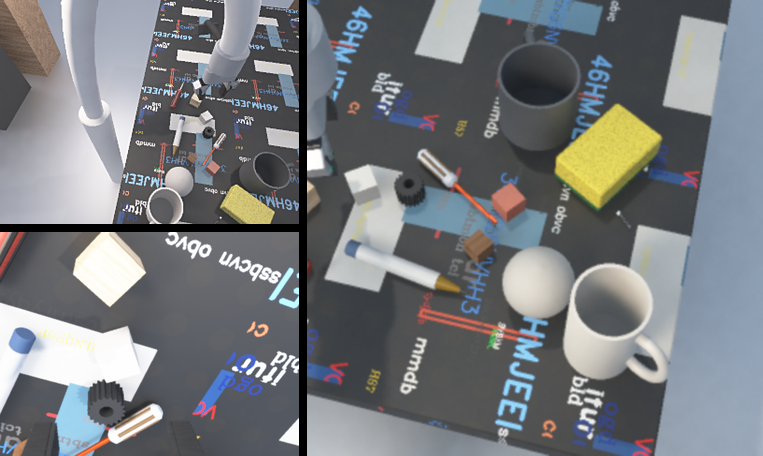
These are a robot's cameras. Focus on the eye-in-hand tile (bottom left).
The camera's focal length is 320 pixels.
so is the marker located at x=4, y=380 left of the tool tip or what yes
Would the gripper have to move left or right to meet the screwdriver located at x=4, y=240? The screwdriver located at x=4, y=240? left.
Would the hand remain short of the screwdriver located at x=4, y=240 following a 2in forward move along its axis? yes
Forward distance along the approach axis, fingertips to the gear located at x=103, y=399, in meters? About 0.082m along the axis.
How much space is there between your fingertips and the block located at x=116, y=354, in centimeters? Close to 7.8cm.
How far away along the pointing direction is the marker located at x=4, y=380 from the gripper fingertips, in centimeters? Something like 8.7cm.
